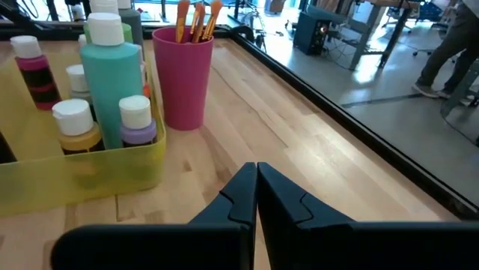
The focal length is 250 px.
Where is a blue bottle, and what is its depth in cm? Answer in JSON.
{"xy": [110, 56], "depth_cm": 20.7}
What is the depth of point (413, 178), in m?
0.324
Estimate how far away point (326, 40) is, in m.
3.574
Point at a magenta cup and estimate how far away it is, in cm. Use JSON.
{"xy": [183, 58], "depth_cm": 29.0}
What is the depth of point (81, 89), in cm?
26.4
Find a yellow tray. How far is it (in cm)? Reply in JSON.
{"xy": [52, 179], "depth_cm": 21.3}
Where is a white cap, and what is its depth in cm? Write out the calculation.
Pixel: (72, 113)
Opposite edges: (68, 100), (77, 135)
Size in the image = √((77 - 68)² + (135 - 100)²) = 36 px
True size ≈ 3.1 cm
Depth = focal length · true size / size in the image = 250 · 3.1 / 36 = 21.5 cm
